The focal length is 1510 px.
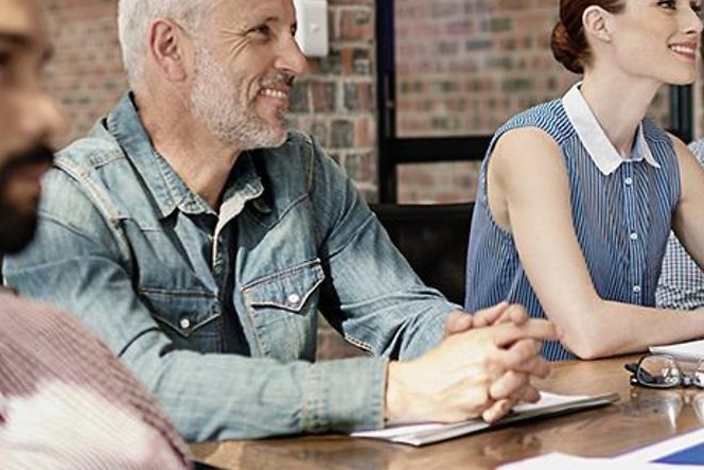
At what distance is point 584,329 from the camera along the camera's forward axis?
7.61ft

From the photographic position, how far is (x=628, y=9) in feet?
9.55

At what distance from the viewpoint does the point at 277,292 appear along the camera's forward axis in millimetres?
2207

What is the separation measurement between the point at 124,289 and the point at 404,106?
2.61 metres

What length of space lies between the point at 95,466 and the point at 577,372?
0.99 m

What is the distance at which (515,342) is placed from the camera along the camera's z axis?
5.83 ft

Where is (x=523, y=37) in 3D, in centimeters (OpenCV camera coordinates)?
(55, -63, 482)

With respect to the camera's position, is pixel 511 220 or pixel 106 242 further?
pixel 511 220

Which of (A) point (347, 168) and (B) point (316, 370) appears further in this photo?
(A) point (347, 168)

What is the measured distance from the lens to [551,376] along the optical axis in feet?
7.04

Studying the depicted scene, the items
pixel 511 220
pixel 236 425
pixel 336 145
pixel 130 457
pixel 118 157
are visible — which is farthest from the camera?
pixel 336 145

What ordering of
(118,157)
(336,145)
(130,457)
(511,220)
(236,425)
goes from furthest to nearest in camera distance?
(336,145) > (511,220) > (118,157) > (236,425) > (130,457)

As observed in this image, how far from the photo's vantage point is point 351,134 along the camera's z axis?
14.2 ft

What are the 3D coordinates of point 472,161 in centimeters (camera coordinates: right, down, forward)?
(37, -23, 469)

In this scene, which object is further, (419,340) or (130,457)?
(419,340)

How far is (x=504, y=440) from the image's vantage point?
171cm

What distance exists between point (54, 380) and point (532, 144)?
4.58 ft

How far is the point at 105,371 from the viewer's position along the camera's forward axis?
146cm

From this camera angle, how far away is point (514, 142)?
263cm

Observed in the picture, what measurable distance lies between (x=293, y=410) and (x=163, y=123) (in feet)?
1.93

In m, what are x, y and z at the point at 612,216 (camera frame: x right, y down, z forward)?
(0.48, -0.03, 2.76)

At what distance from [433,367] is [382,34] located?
2.75 meters

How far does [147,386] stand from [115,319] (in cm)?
12
